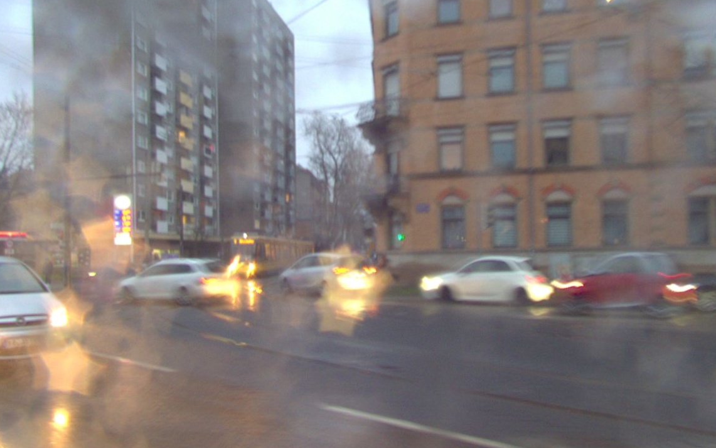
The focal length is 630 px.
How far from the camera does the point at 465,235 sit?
29232 millimetres

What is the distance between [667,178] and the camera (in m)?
27.3

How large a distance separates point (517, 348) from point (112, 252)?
66213mm

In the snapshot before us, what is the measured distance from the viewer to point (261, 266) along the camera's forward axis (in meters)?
44.6

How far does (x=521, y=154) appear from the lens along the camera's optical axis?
2877 cm

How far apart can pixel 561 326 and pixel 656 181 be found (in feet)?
56.1

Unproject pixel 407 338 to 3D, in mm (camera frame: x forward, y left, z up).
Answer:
(11324, -886, -2024)

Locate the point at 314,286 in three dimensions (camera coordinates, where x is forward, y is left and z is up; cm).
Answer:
(2341, 165, -229)

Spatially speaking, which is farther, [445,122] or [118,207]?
[118,207]

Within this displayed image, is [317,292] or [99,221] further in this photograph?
[99,221]

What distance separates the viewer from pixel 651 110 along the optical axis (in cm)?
2752

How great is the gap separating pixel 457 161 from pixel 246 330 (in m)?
23.0

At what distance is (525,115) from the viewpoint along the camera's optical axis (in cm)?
2883

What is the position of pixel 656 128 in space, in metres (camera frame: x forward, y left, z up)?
(27.45, -12.72, 3.95)

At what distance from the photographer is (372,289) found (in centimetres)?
2270

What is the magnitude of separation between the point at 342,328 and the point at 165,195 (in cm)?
6856

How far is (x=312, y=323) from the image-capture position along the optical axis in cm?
1450

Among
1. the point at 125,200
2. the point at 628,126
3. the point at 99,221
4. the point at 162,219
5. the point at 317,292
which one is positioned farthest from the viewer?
the point at 162,219

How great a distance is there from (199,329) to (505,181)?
1884 cm

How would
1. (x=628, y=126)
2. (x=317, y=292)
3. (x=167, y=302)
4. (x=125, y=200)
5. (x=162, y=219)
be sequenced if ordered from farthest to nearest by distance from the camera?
1. (x=162, y=219)
2. (x=125, y=200)
3. (x=628, y=126)
4. (x=317, y=292)
5. (x=167, y=302)

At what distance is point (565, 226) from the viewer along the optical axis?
28563mm

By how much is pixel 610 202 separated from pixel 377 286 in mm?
11788

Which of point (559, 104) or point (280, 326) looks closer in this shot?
point (280, 326)
